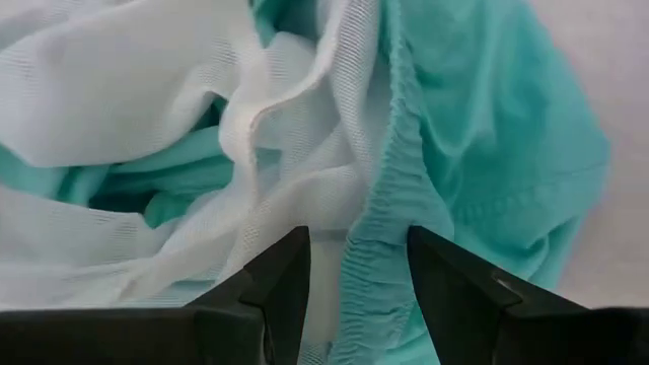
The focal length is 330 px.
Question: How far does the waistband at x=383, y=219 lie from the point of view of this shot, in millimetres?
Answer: 104 mm.

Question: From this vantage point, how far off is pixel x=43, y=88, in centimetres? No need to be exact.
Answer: 12 cm.

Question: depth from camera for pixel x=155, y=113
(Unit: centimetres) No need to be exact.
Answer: 13 cm.

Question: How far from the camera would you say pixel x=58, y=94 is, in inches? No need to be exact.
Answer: 5 in.

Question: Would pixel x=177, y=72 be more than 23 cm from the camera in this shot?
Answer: No.

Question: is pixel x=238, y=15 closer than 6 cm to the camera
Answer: No.

